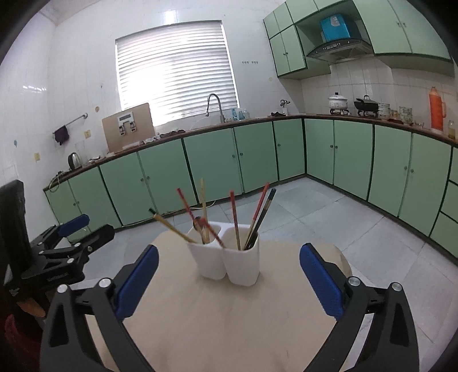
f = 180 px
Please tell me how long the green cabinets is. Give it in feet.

2.2 feet

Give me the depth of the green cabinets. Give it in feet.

5.9 feet

